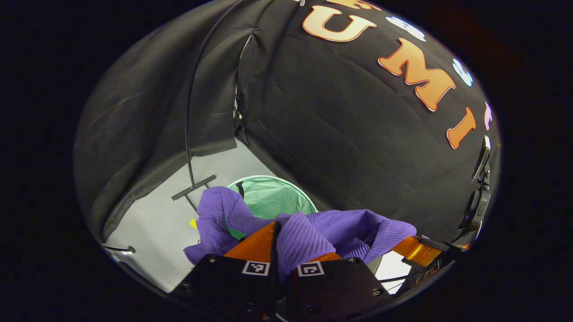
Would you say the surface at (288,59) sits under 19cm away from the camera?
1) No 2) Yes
1) No
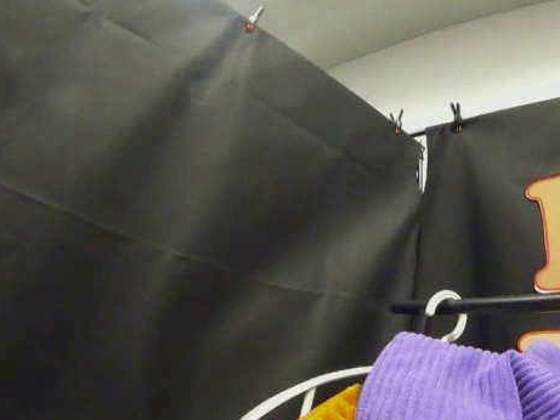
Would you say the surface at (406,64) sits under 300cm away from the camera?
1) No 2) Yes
2) Yes
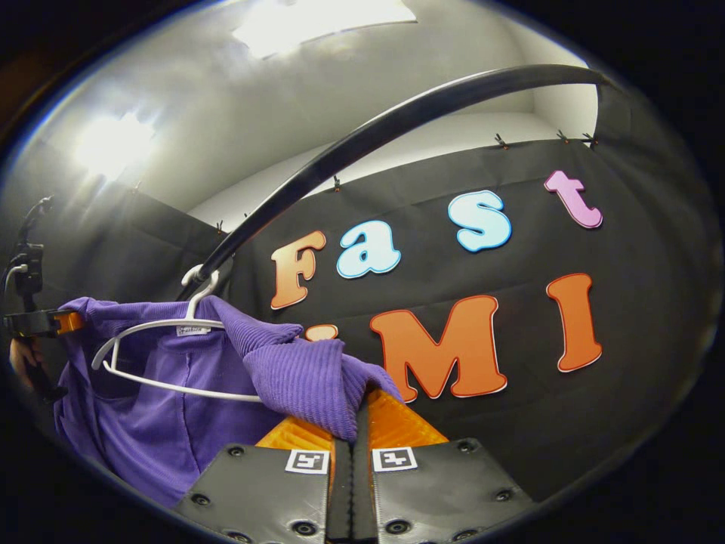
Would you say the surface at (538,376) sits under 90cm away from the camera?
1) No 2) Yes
2) Yes
